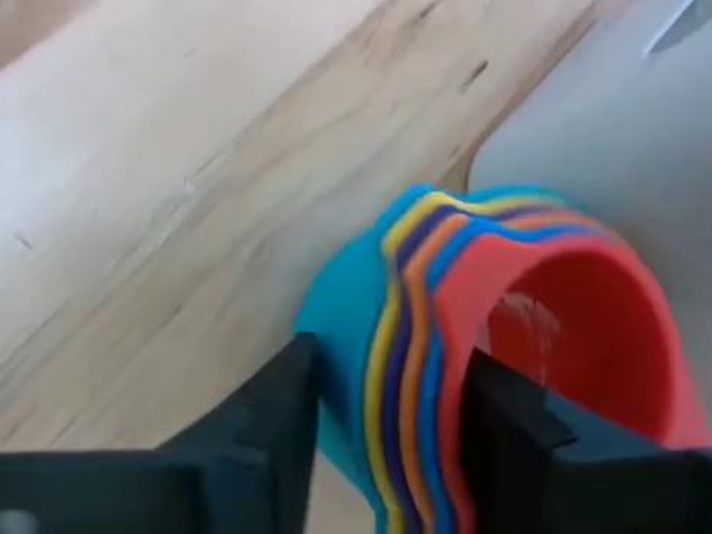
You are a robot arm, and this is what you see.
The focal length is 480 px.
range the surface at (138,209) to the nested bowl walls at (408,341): 2.2 inches.
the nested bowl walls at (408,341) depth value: 3.2 inches.
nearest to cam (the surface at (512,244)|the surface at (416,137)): The surface at (512,244).
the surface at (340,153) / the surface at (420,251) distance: 1.2 inches.
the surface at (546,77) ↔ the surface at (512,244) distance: 2.2 inches.
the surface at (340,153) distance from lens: 4.0 inches.
